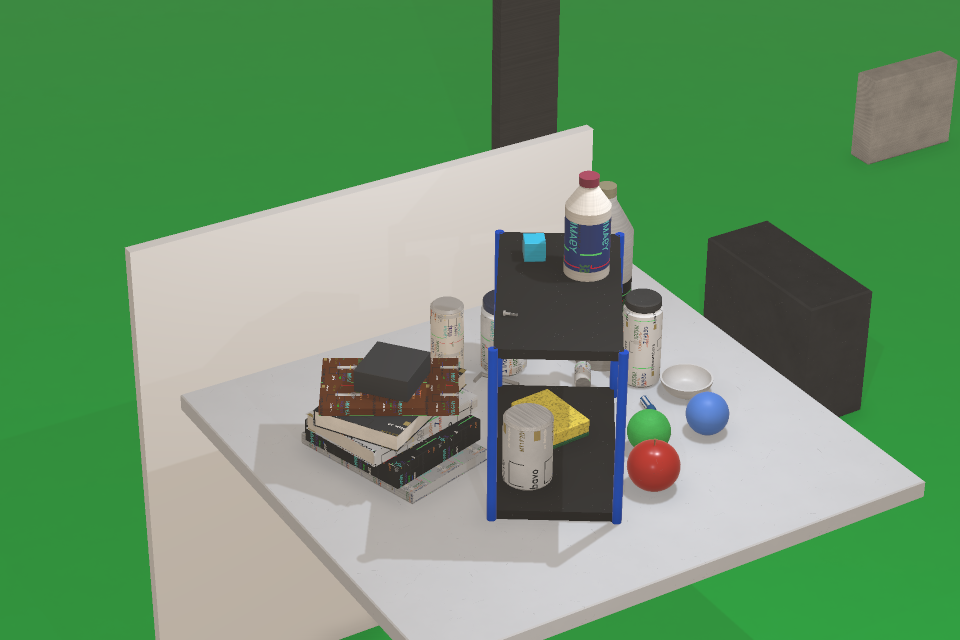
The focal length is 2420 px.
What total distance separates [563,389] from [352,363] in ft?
1.165

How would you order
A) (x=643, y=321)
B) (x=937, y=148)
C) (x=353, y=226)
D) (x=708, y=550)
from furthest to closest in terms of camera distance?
1. (x=937, y=148)
2. (x=353, y=226)
3. (x=643, y=321)
4. (x=708, y=550)

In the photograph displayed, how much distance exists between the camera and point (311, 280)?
4009 millimetres

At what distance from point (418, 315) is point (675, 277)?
4.971ft

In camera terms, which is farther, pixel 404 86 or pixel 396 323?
pixel 404 86

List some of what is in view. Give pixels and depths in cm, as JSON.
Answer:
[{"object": "box", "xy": [392, 371], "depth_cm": 355.4}, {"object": "can", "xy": [527, 446], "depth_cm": 350.1}]

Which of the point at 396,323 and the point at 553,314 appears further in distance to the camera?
the point at 396,323

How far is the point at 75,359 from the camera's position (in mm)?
5246

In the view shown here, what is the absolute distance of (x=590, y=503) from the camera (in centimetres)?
351.7

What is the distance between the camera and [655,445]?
3.546m

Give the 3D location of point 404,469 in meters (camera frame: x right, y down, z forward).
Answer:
(-0.110, 0.218, 3.534)

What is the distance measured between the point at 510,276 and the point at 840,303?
5.012ft

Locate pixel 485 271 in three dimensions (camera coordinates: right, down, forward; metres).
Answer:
(0.010, -0.084, 4.201)

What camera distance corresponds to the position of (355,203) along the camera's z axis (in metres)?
3.986

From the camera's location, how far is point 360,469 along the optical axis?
3.597m

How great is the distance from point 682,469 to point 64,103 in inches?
124.61

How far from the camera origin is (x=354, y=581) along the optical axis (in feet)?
11.084

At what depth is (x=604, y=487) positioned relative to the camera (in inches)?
139.88
